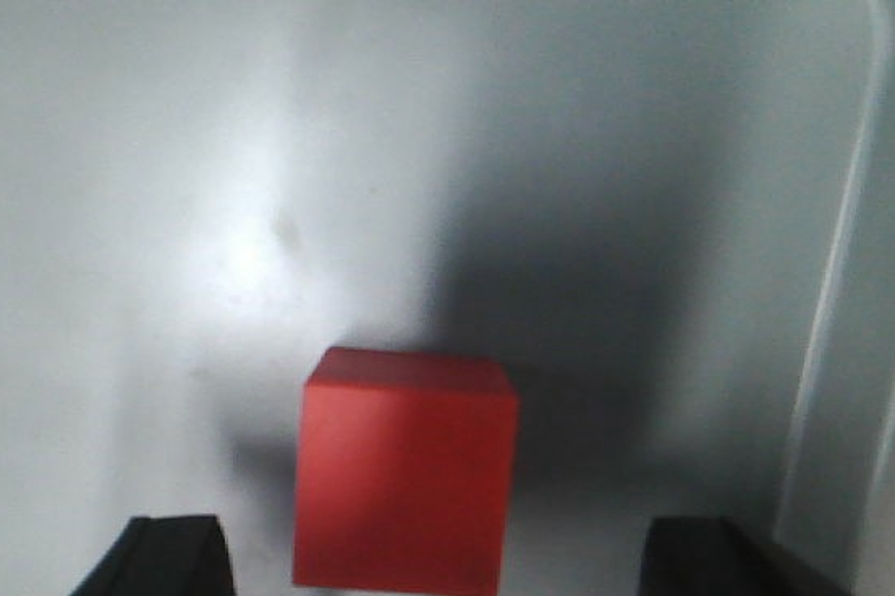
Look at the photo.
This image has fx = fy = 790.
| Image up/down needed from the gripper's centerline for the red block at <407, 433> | up |
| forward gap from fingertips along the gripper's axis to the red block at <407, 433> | 0.5 in |
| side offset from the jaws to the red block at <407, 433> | left 0.1 in |
